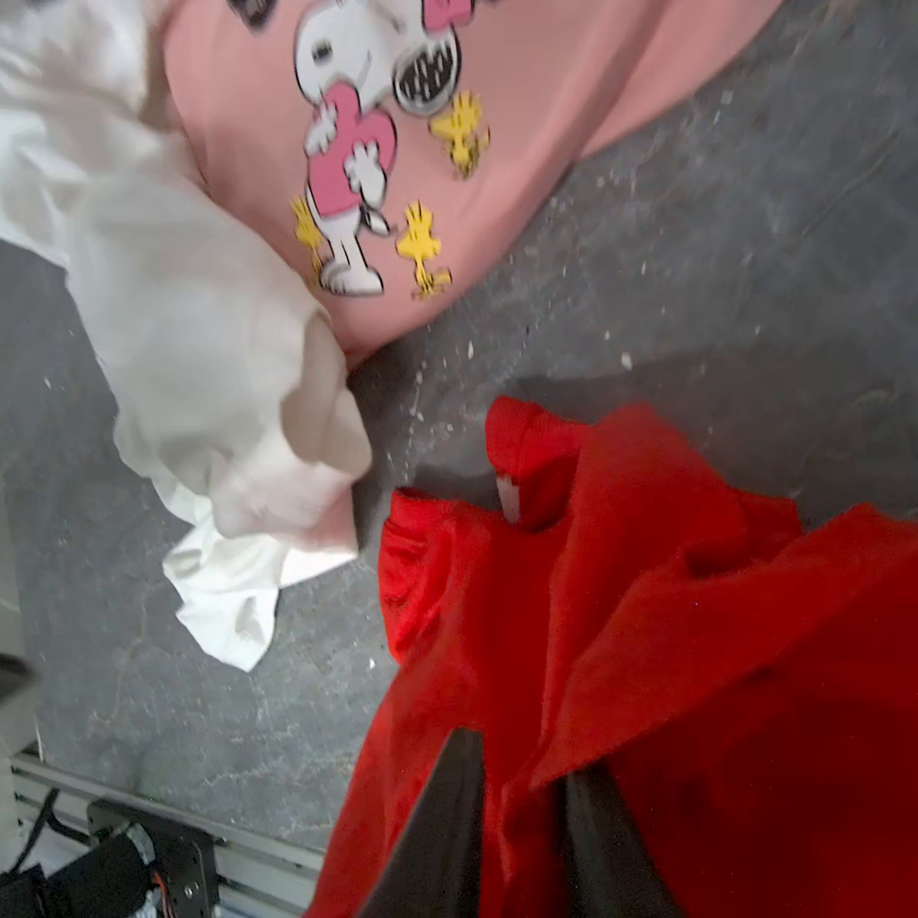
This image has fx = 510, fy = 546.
From the hand's current position, the cloth at [392, 125] is to the left.
Your fingertips get to the white garment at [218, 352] if you move the hand 5 inches to the left, 1 inch up and 6 inches forward.
The up/down offset of the cloth at [392, 125] from the tool axis, in the gripper's frame, is 4 inches up.
The gripper's remaining advance to be level with the cloth at [392, 125] is 8 inches.
